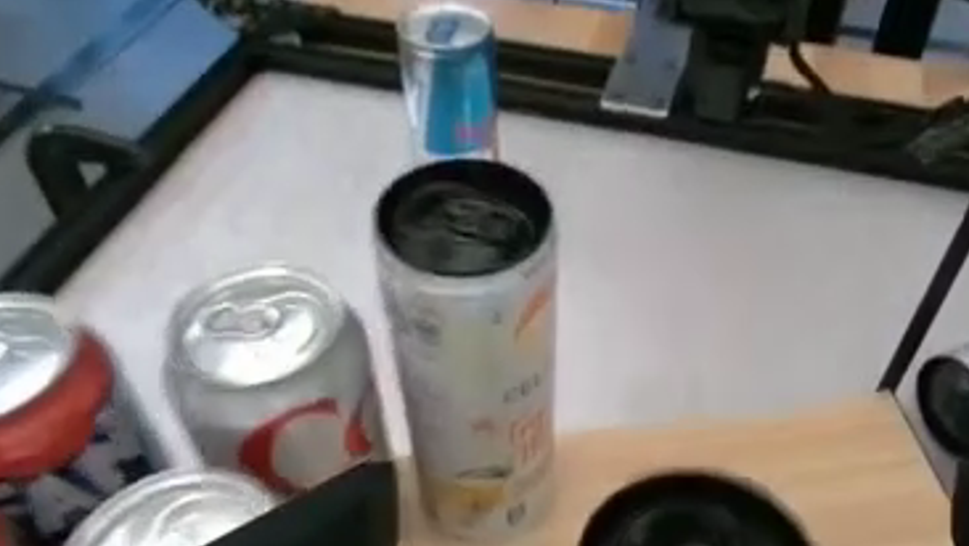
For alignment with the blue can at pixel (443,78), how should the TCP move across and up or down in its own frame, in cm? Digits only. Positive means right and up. (-9.2, 3.4)
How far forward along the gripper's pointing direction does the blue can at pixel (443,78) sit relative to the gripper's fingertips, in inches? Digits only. 15.5
